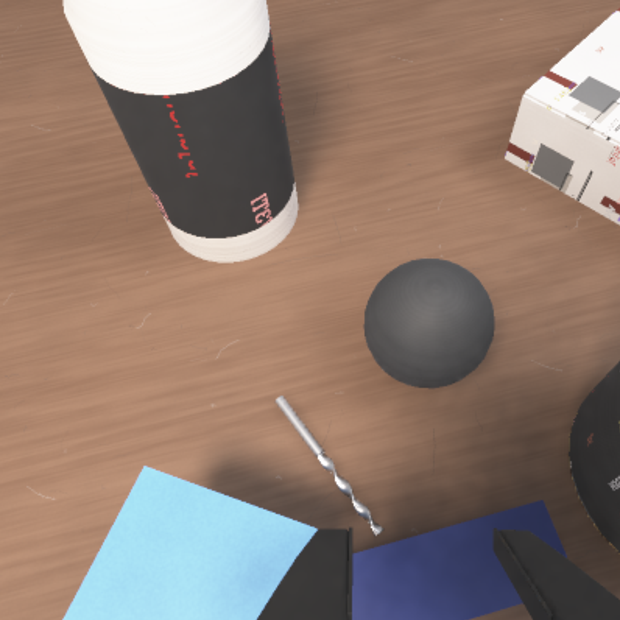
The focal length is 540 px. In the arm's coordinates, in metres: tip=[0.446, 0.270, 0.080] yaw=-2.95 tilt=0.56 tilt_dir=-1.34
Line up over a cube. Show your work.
Cube: at (172, 597)
Where the gripper would land: (408, 561)
Error right in the image ≈ -0.055 m
Error up in the image ≈ -0.011 m
Image right, in the arm's axes = (cos(yaw), sin(yaw)) = (cos(-2.95), sin(-2.95)) = (-0.982, -0.190)
Image up, in the arm's axes = (-sin(yaw), cos(yaw)) = (0.190, -0.982)
Move = error right × image right + error up × image up = -0.055 × (-0.982, -0.190) + (-0.011) × (0.190, -0.982) = (0.052, 0.021) m
New position = tip + move = (0.446, 0.270) + (0.052, 0.021) = (0.498, 0.291) m
Distance to move = √(0.052² + 0.021²) = 0.056 m
Already lined up (within 0.02 m)? 0.056 ≥ 0.02, so no
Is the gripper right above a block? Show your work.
Block: at (438, 578)
Where the gripper would land: (408, 561)
Error right in the image ≈ 0.007 m
Error up in the image ≈ -0.004 m
Image right, in the arm's axes = (cos(yaw), sin(yaw)) = (cos(-2.95), sin(-2.95)) = (-0.982, -0.190)
Image up, in the arm's axes = (-sin(yaw), cos(yaw)) = (0.190, -0.982)
Move = error right × image right + error up × image up = 0.007 × (-0.982, -0.190) + (-0.004) × (0.190, -0.982) = (-0.008, 0.003) m
New position = tip + move = (0.446, 0.270) + (-0.008, 0.003) = (0.438, 0.273) m
Distance to move = √((-0.008)² + 0.003²) = 0.009 m
Lined up (within 0.02 m)? 0.009 < 0.02, so yes
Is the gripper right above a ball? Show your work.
Ball: at (429, 323)
Where the gripper would land: (408, 561)
Error right in the image ≈ 0.006 m
Error up in the image ≈ 0.064 m
Image right, in the arm's axes = (cos(yaw), sin(yaw)) = (cos(-2.95), sin(-2.95)) = (-0.982, -0.190)
Image up, in the arm's axes = (-sin(yaw), cos(yaw)) = (0.190, -0.982)
Move = error right × image right + error up × image up = 0.006 × (-0.982, -0.190) + 0.064 × (0.190, -0.982) = (0.006, -0.064) m
New position = tip + move = (0.446, 0.270) + (0.006, -0.064) = (0.452, 0.206) m
Distance to move = √(0.006² + (-0.064)²) = 0.064 m
Lined up (within 0.02 m)? 0.064 ≥ 0.02, so no
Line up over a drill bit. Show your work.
Drill bit: at (326, 461)
Where the gripper would land: (408, 561)
Error right in the image ≈ -0.025 m
Error up in the image ≈ 0.032 m
Image right, in the arm's axes = (cos(yaw), sin(yaw)) = (cos(-2.95), sin(-2.95)) = (-0.982, -0.190)
Image up, in the arm's axes = (-sin(yaw), cos(yaw)) = (0.190, -0.982)
Move = error right × image right + error up × image up = -0.025 × (-0.982, -0.190) + 0.032 × (0.190, -0.982) = (0.031, -0.027) m
New position = tip + move = (0.446, 0.270) + (0.031, -0.027) = (0.477, 0.243) m
Distance to move = √(0.031² + (-0.027)²) = 0.041 m
Already lined up (within 0.02 m)? 0.041 ≥ 0.02, so no
